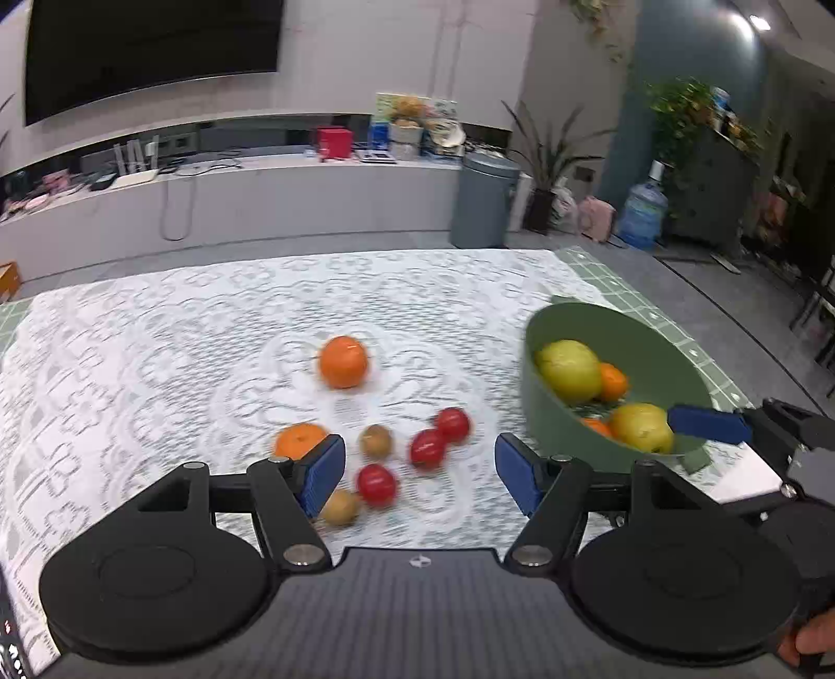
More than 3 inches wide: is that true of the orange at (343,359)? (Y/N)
N
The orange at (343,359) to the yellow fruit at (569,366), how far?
7.9 inches
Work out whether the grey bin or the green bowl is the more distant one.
the grey bin
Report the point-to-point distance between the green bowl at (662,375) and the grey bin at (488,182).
50.3 inches
